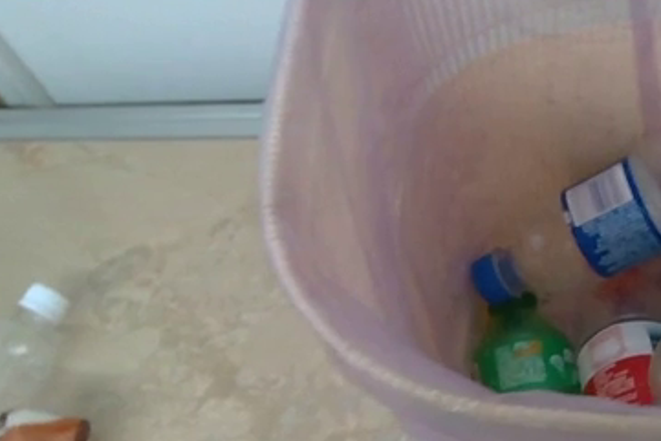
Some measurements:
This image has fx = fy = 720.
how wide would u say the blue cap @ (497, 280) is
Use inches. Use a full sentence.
The breadth of the blue cap @ (497, 280) is about 1.0 inches.

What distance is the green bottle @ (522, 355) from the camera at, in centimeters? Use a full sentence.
The green bottle @ (522, 355) lies at roughly 41.3 centimeters from the camera.

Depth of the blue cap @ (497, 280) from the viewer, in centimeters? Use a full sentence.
The blue cap @ (497, 280) lies at roughly 42.7 centimeters from the camera.

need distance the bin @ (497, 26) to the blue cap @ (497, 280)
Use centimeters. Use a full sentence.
The distance separating the bin @ (497, 26) and the blue cap @ (497, 280) is roughly 14.8 centimeters.

